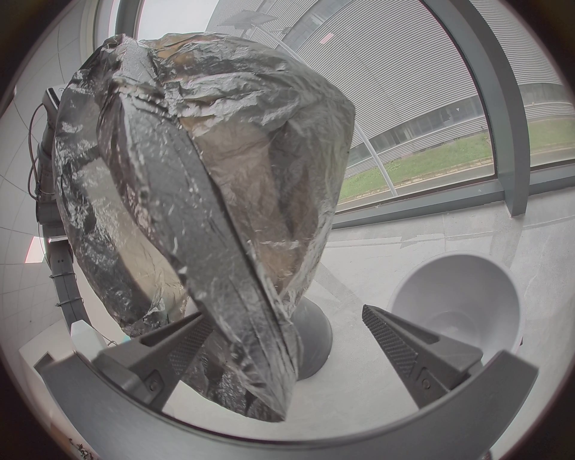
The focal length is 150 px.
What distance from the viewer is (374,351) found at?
1.027 feet

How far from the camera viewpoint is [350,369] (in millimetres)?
312
